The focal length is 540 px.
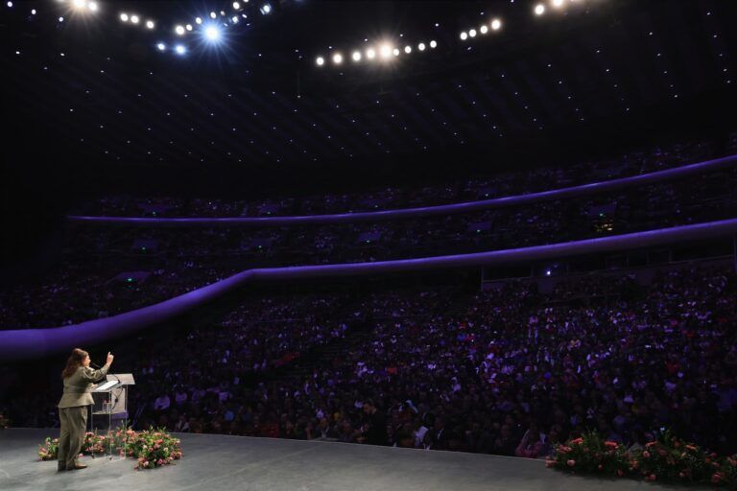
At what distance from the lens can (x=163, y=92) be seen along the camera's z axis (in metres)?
24.9

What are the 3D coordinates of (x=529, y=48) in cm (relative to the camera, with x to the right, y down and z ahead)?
(496, -609, 1672)

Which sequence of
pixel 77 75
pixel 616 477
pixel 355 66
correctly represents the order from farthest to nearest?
1. pixel 77 75
2. pixel 355 66
3. pixel 616 477

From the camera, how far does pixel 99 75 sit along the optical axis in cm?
2222

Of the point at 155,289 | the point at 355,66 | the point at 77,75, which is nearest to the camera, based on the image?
the point at 355,66

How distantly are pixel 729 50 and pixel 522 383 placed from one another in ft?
59.3

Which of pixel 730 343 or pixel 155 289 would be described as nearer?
pixel 730 343

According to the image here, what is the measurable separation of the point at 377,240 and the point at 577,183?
1143cm

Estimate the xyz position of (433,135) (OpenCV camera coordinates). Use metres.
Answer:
(3.74, -6.35, 31.31)

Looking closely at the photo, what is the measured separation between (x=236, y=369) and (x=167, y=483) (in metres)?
13.1

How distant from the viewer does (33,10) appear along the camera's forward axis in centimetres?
1599

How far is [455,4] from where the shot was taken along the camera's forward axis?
1500 cm

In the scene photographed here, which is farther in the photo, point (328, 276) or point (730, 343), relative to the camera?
point (328, 276)

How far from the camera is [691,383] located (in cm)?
994

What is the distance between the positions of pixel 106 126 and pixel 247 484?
28626mm

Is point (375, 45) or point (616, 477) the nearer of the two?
point (616, 477)

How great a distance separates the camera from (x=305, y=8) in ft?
51.8

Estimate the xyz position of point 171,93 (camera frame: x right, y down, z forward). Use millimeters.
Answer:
(-9107, -7024, 25016)

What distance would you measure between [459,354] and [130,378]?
10525 mm

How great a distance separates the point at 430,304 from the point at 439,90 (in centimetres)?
961

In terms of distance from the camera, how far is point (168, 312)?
24516mm

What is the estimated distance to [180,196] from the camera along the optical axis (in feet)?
124

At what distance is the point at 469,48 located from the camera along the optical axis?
1773 cm
